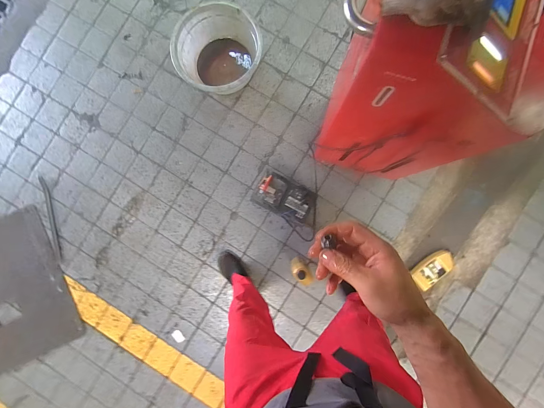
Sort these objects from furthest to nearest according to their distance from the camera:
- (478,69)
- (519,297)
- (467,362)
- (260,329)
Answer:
(519,297) > (260,329) > (478,69) > (467,362)

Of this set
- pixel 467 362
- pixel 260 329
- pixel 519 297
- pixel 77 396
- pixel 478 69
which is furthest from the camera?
pixel 77 396

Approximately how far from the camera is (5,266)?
54.03 inches

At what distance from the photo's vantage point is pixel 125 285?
4.431 ft

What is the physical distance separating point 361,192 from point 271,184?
490 millimetres

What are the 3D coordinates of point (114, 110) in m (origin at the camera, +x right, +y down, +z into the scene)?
(-0.863, -0.511, 1.394)

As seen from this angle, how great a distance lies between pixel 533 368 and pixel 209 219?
5.707 feet

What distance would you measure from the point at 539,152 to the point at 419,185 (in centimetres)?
58.1

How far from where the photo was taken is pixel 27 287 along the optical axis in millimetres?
1367

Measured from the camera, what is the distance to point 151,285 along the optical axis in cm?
133.6

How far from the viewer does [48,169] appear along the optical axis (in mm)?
1394

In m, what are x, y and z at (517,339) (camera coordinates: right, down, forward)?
(1.185, 0.654, 1.226)

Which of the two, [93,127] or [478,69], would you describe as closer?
[478,69]

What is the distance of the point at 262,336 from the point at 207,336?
73.9 cm

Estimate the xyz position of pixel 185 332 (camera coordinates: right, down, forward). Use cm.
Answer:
(-45.5, 67.5, 133.8)

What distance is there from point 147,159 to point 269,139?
66.5cm

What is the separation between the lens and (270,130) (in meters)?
1.350

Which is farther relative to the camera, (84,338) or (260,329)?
(84,338)

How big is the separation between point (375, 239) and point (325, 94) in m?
1.215

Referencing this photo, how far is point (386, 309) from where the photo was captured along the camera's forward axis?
27.4 centimetres

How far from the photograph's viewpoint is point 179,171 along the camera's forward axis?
1.361 metres

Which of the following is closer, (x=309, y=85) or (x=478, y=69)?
(x=478, y=69)

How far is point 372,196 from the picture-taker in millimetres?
1291
